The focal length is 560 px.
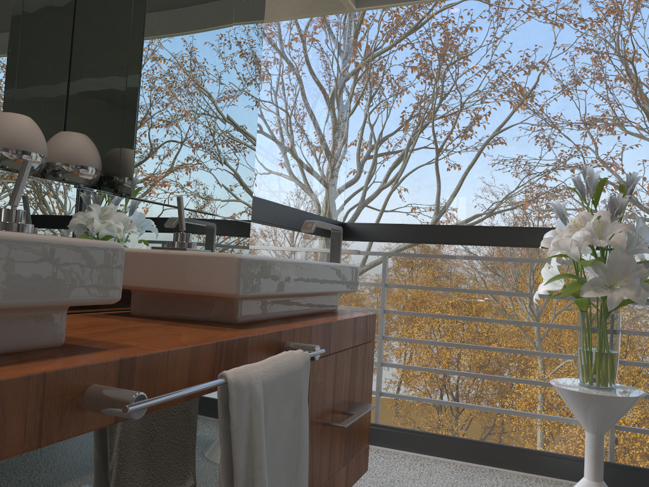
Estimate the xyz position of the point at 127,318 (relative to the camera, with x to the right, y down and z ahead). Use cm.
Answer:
(-42, 17, 118)

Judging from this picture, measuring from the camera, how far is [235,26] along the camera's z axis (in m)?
1.81

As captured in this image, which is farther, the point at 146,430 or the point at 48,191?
the point at 48,191

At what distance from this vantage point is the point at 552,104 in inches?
179

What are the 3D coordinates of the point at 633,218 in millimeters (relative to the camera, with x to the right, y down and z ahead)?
(7614, -478, 13850)

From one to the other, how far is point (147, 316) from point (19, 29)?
0.75 metres

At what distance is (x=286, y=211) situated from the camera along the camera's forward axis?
7.39 feet

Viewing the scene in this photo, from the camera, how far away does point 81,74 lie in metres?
1.46

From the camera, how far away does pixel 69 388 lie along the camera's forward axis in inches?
25.1

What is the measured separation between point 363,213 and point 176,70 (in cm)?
386

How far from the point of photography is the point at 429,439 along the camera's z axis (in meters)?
2.63

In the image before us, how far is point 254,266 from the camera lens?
3.77 ft

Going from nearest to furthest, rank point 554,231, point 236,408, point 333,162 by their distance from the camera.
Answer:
point 236,408
point 554,231
point 333,162

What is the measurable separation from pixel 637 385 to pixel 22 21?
34348 mm

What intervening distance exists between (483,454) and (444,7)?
14065mm

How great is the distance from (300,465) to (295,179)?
14962 mm

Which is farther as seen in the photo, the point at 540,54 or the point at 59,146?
the point at 540,54

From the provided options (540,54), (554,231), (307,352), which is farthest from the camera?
(540,54)

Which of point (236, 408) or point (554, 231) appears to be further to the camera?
point (554, 231)

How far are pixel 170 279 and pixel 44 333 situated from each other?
42 centimetres

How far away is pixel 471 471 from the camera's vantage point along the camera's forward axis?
2.44m

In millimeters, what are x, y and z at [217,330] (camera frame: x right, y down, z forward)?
(-204, 176, 1076)

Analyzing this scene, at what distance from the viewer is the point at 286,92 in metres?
4.38
